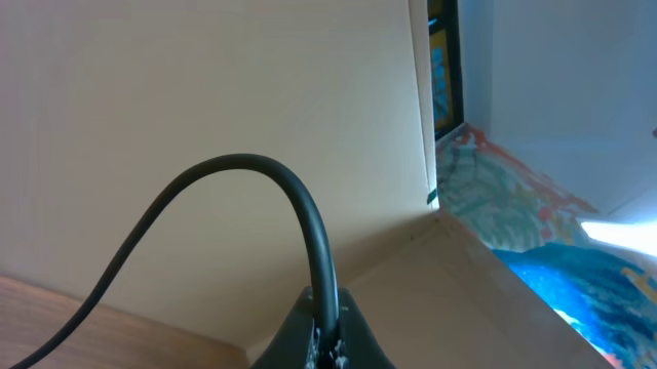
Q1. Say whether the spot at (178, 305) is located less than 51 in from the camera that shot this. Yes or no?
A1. Yes

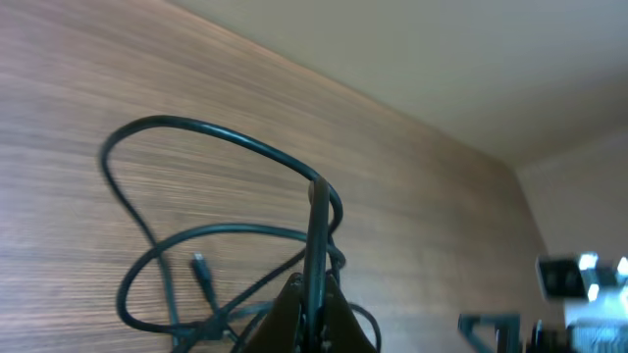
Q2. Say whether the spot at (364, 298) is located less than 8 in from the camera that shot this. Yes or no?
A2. No

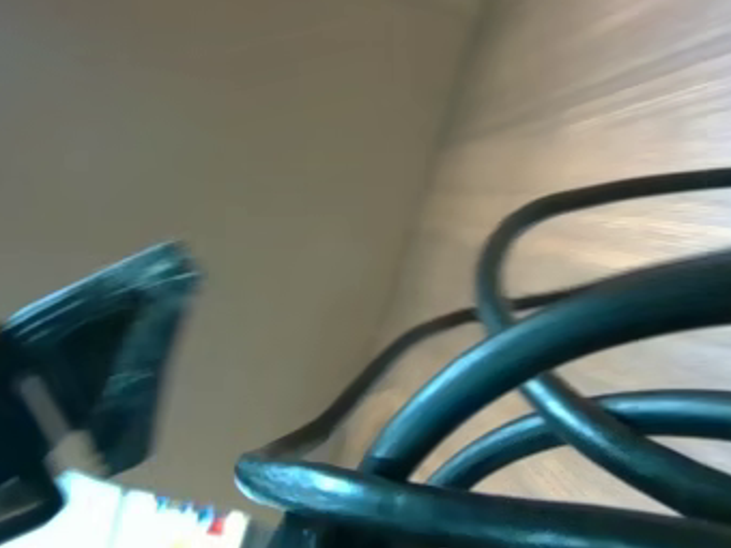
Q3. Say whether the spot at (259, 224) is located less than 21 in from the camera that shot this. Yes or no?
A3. No

